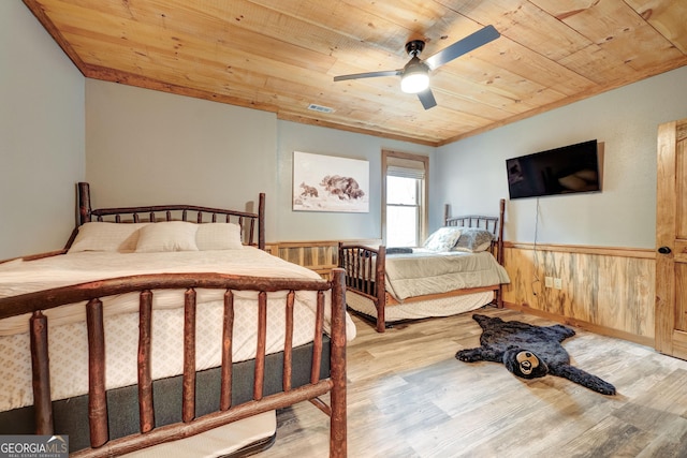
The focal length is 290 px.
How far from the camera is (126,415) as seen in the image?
2.93 feet

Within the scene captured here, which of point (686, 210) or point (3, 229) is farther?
point (686, 210)

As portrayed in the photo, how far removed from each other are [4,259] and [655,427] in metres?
3.61

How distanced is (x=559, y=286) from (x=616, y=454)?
219cm

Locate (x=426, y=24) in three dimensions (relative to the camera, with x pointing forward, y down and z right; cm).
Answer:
(191, -136, 55)

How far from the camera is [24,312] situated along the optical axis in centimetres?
74

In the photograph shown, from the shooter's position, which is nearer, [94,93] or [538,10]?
[538,10]

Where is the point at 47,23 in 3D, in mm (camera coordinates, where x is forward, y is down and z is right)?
(1931, -1381, -1982)

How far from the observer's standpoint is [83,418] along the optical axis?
0.85 metres

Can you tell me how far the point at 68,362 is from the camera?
33.0 inches

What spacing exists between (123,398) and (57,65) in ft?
8.47

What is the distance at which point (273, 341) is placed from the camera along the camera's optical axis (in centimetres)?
114

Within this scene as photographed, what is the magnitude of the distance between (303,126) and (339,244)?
63.0 inches

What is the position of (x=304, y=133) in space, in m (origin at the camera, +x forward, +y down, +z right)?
(3.72, -1.23, -0.51)

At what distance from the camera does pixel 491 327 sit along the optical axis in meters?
2.84

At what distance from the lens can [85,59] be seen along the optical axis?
2438 millimetres

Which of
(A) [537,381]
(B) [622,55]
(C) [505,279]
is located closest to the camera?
(A) [537,381]

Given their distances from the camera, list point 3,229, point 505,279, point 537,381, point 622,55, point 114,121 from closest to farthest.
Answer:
point 3,229 < point 537,381 < point 622,55 < point 114,121 < point 505,279

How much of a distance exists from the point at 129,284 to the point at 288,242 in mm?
2734

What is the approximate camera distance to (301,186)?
12.0 feet

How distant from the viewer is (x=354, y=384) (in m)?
1.88

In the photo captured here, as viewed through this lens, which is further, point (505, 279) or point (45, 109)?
point (505, 279)

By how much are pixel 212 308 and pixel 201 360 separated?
18 centimetres
